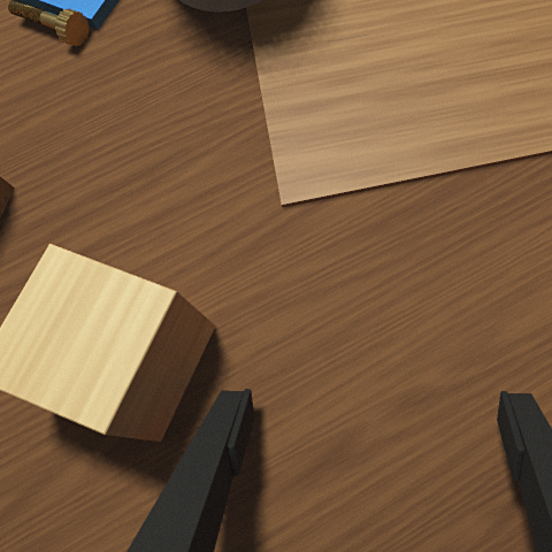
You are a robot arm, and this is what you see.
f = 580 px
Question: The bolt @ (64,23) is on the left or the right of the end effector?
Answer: left

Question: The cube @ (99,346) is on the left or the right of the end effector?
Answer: left

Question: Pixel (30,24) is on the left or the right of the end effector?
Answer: left

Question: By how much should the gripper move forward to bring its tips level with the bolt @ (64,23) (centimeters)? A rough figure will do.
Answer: 9 centimeters

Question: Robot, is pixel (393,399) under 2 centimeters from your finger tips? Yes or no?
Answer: yes

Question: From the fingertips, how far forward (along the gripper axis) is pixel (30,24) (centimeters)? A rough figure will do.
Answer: 11 centimeters

